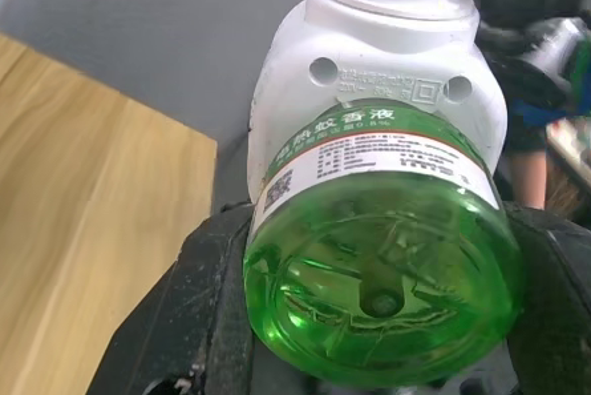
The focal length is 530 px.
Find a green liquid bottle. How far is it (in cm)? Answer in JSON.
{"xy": [383, 275], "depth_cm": 7.7}
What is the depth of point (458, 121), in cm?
10.0
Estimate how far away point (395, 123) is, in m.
0.08
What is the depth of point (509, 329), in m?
0.08
